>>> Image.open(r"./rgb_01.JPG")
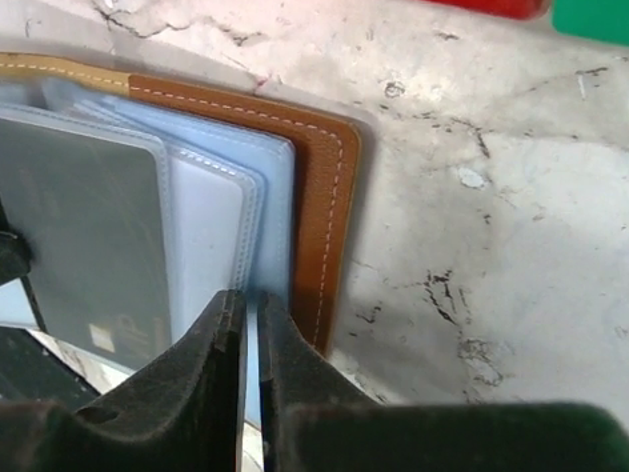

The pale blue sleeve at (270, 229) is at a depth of fourteen centimetres.
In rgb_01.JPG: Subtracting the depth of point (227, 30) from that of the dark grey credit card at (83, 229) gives two centimetres.
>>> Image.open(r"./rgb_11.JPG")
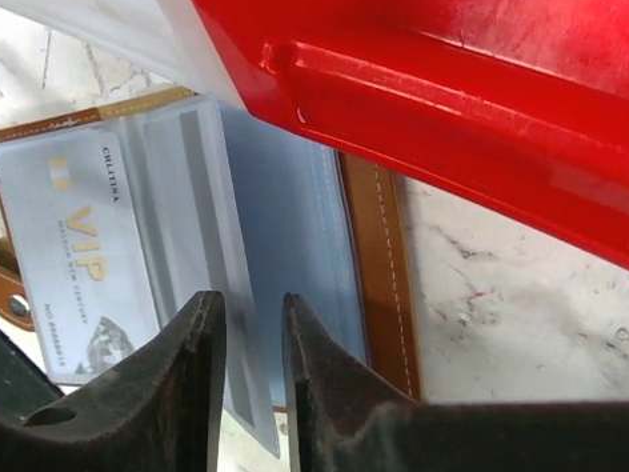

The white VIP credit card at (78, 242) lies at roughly nineteen centimetres from the camera.
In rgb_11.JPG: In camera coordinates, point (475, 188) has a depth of eleven centimetres.
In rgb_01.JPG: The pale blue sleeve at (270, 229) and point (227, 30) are five centimetres apart.
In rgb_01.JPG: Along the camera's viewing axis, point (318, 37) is twelve centimetres out.
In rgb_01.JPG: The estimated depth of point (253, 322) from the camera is sixteen centimetres.
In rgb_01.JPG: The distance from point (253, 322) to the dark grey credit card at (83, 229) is five centimetres.
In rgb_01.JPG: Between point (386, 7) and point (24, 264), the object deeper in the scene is point (24, 264).
